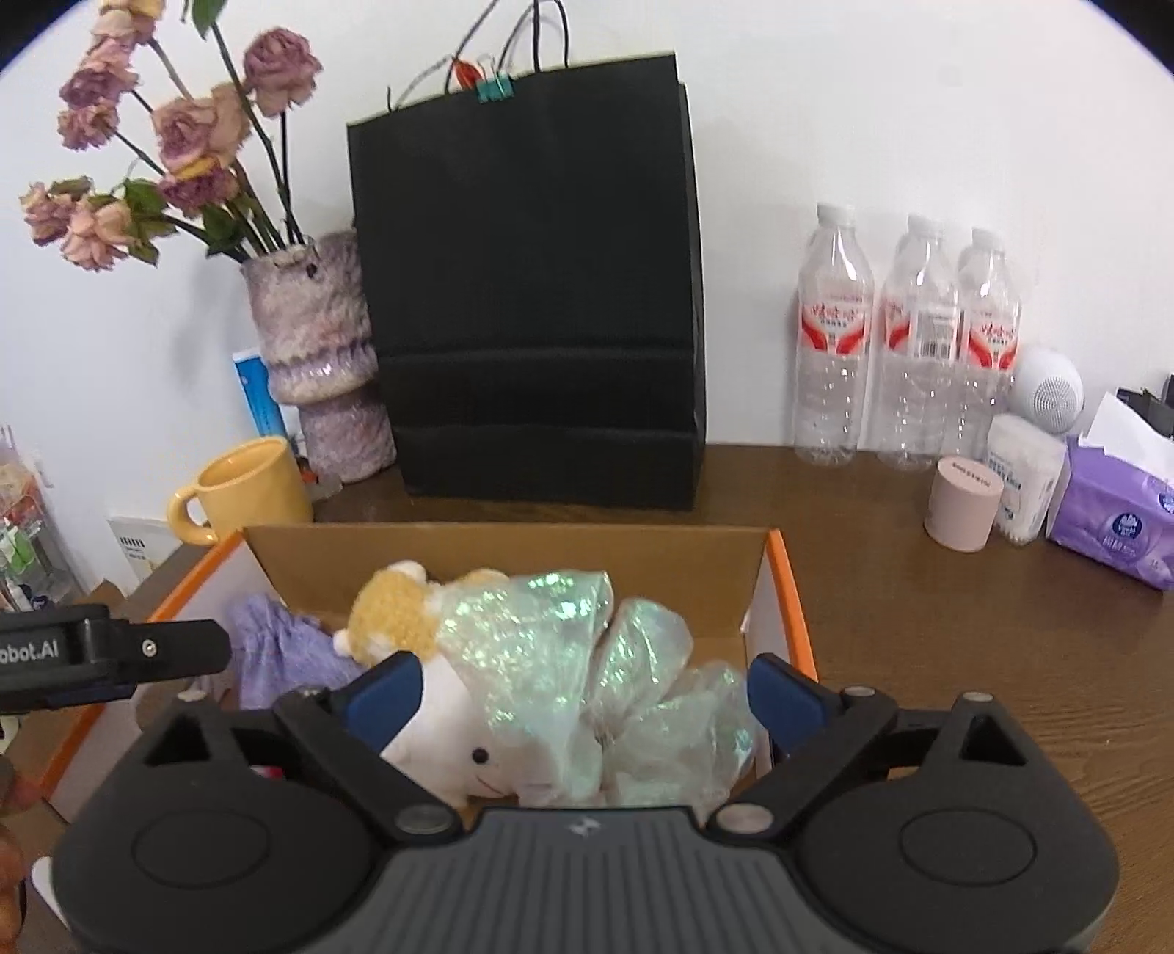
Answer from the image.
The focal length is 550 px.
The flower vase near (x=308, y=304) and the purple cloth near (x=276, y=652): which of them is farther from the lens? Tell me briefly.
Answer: The flower vase is the more distant one.
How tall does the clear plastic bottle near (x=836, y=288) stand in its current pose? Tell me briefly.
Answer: Its top is 210 mm up.
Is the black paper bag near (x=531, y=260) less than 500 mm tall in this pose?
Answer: Yes
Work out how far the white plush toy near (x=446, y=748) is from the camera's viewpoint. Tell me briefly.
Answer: 204 mm.
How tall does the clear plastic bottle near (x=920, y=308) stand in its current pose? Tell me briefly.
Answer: I'd say 210 mm.
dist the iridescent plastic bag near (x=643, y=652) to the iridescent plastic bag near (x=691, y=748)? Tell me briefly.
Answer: ~46 mm
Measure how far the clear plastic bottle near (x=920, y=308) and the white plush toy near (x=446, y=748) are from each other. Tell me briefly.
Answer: That's roughly 445 mm.
